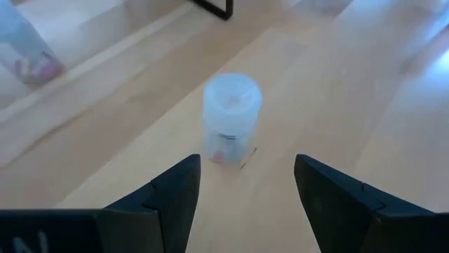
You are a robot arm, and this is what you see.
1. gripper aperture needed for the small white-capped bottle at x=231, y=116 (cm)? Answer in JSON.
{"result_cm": 3.2}
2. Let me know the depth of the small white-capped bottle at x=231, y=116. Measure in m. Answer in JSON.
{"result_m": 0.119}
